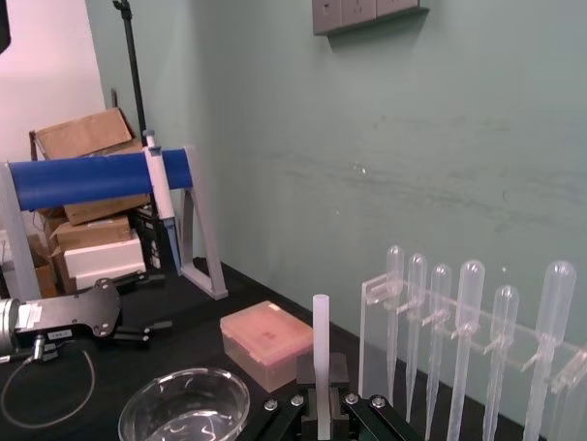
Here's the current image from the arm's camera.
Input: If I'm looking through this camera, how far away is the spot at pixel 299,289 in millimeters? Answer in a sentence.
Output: I'd say 1148 mm.
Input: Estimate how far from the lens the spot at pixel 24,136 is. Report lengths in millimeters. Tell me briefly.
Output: Approximately 2272 mm.
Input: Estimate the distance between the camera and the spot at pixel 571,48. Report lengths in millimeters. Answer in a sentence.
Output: Its depth is about 516 mm.
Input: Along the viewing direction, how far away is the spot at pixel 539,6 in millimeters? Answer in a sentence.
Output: I'd say 535 mm.
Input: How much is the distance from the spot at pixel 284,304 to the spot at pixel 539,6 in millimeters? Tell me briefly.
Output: About 593 mm, straight-line.
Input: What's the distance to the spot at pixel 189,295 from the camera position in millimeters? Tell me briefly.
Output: 729 mm or so.
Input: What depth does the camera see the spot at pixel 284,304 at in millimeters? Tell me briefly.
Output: Close to 674 mm.
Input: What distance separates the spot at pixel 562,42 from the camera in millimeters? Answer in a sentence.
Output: It's about 522 mm away.
